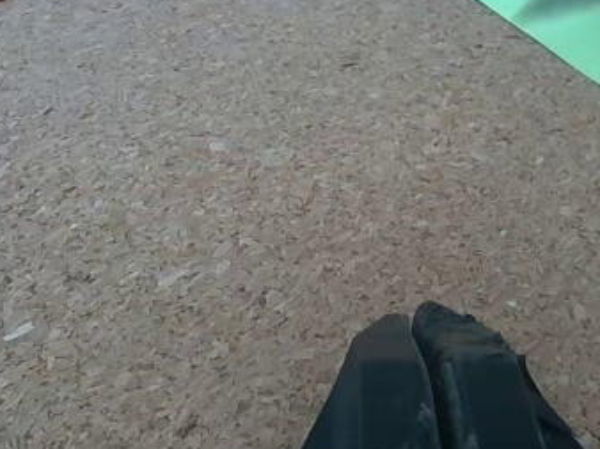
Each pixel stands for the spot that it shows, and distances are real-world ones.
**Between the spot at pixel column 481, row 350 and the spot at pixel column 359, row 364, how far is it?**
1.5 centimeters

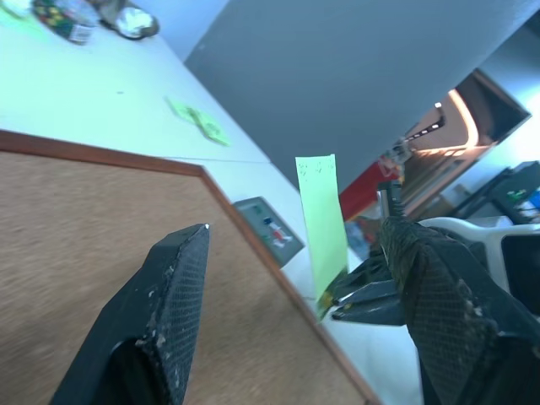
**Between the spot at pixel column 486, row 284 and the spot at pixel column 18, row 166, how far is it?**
23.4 centimeters

